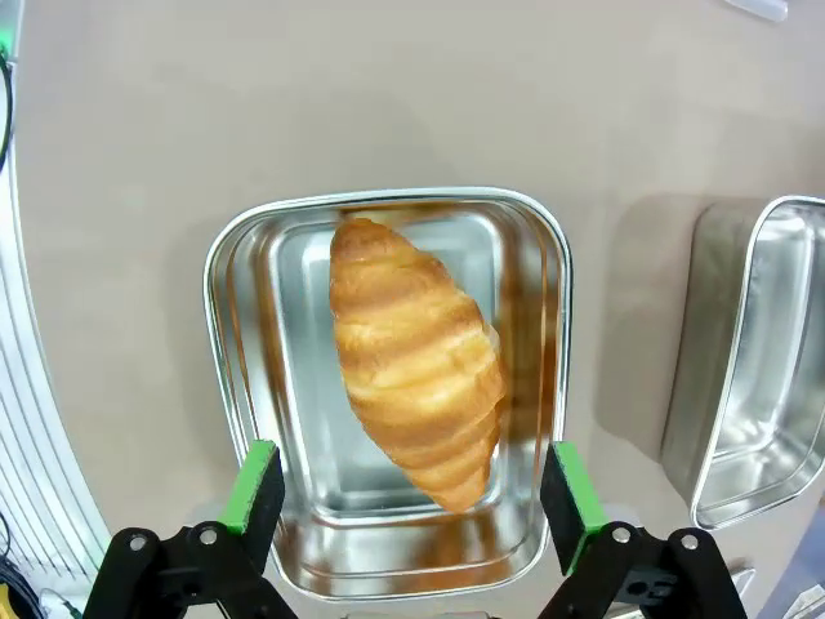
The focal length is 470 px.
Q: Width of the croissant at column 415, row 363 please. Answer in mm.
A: Probably around 63 mm.
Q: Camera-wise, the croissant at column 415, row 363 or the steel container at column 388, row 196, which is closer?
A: The nearer one is the steel container.
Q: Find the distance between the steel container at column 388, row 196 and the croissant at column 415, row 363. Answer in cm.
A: I get 6.2 cm.
